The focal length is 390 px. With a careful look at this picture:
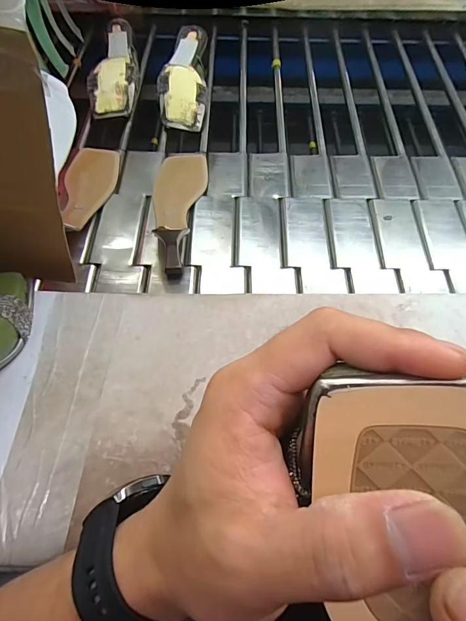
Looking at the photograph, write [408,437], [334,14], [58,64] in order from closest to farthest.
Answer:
1. [408,437]
2. [58,64]
3. [334,14]

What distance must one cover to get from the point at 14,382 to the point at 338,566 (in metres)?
0.35

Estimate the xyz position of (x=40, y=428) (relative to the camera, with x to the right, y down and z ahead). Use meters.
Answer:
(-0.168, 0.103, 0.341)

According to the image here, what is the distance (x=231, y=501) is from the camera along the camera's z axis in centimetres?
12.4

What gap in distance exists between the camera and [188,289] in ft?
1.58

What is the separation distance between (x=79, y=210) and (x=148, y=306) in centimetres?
21.7

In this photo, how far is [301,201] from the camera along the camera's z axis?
563mm

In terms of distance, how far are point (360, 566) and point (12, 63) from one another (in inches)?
14.39

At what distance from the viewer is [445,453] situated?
0.412 feet

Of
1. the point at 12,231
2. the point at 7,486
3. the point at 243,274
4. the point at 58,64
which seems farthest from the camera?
the point at 58,64

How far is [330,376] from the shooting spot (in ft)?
0.44

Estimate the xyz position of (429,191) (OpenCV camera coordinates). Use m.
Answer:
(0.290, -0.176, 0.576)

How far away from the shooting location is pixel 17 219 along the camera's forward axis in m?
0.37

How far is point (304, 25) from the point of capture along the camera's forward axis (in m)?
0.82

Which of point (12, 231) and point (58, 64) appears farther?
point (58, 64)

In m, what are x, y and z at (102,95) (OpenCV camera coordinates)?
(-0.213, -0.350, 0.635)

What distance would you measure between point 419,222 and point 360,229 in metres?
0.09

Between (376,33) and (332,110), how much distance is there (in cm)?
18.0

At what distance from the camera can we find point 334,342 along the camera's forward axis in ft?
0.43

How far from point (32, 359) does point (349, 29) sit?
0.90 metres

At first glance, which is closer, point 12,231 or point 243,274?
point 12,231

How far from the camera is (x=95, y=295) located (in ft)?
1.35

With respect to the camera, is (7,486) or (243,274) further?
(243,274)
